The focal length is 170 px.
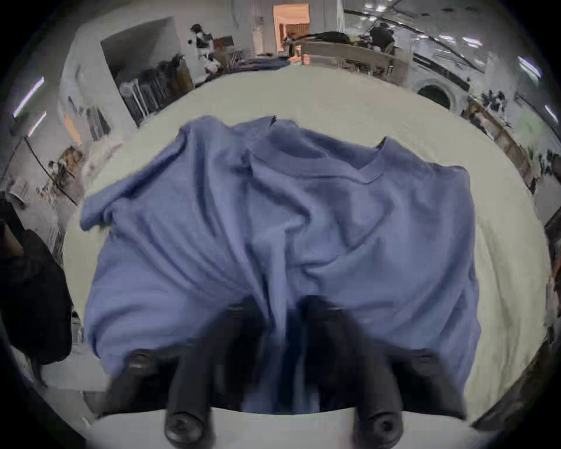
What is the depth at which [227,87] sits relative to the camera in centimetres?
36.4

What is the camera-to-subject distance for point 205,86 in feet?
1.399

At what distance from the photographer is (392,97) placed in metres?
0.315
